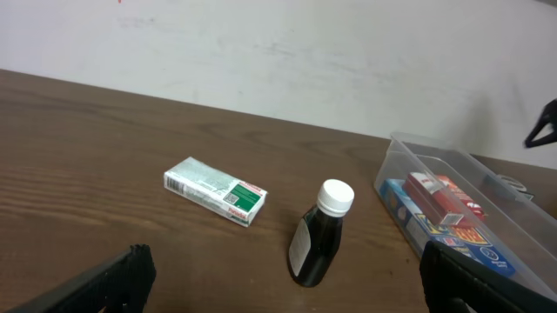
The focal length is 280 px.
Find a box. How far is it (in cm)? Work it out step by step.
Pixel: (223, 194)
Edge pixels: (204, 207), (222, 172)
Size in pixels = sqrt((222 - 204)**2 + (207 - 172)**2) = 39 px
Actual size ~ 4.9 cm
Distance = focal length * actual size / size in pixels = 280 * 4.9 / 39 = 35.2 cm
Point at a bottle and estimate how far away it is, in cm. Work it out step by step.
Pixel: (316, 240)
Edge pixels: (298, 224), (339, 240)
Size in pixels = sqrt((339 - 298)**2 + (240 - 224)**2) = 44 px
Actual size ~ 4.2 cm
Distance = focal length * actual size / size in pixels = 280 * 4.2 / 44 = 26.7 cm
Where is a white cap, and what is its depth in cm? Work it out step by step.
Pixel: (335, 196)
Edge pixels: (327, 214), (343, 181)
Size in pixels = sqrt((343 - 327)**2 + (214 - 181)**2) = 37 px
Actual size ~ 3.4 cm
Distance = focal length * actual size / size in pixels = 280 * 3.4 / 37 = 25.7 cm
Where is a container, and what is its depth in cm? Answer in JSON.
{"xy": [517, 226], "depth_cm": 35.4}
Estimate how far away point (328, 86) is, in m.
0.60
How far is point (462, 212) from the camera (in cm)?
31.0
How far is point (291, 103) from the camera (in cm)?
61.3
